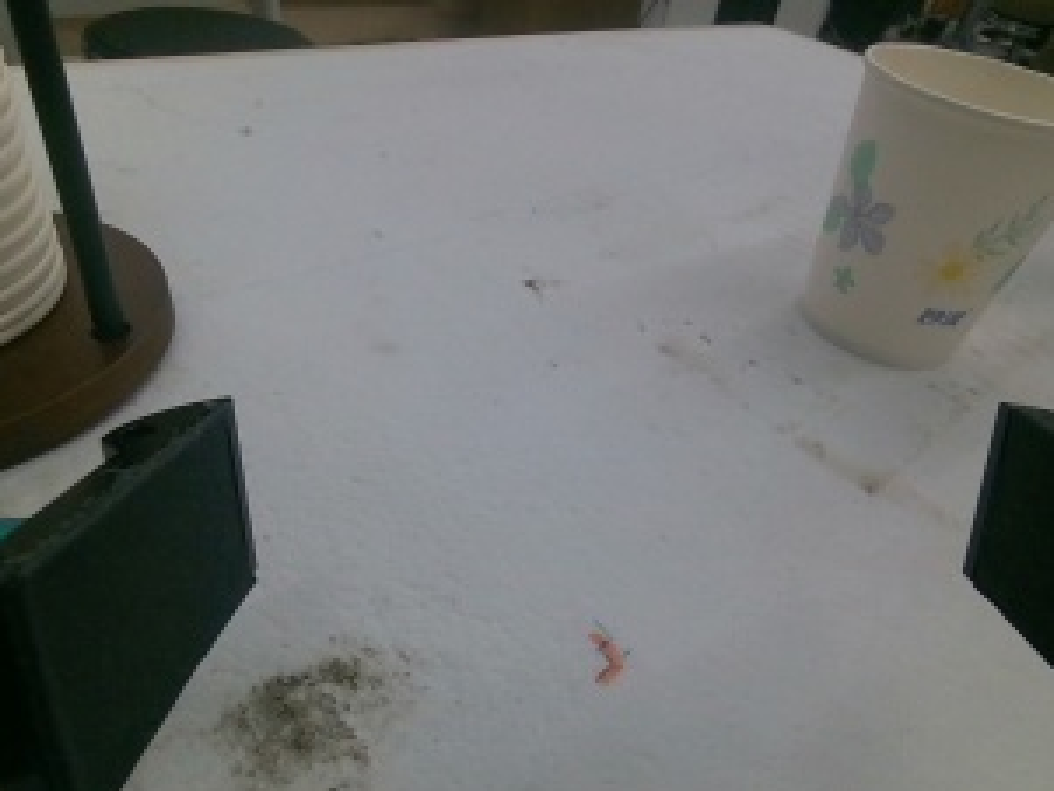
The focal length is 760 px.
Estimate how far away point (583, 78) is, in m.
0.442
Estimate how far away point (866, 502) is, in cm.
18.7
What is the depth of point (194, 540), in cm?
7.6
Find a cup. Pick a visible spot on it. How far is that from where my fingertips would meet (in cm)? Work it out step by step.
Where the fingertips would meet: pixel (609, 461), depth: about 11.2 cm
Cup: pixel (957, 197), depth: about 20.0 cm
Ahead = object depth - fingertip depth = 20.0 - 11.2 = 8.8 cm
Right of the fingertips: about 10.1 cm
Down from the fingertips: about -6.5 cm
Total distance = sqrt(ahead^2 + right^2 + down^2) = sqrt(8.8^2 + 10.1^2 + (-6.5)^2) = 14.9 cm
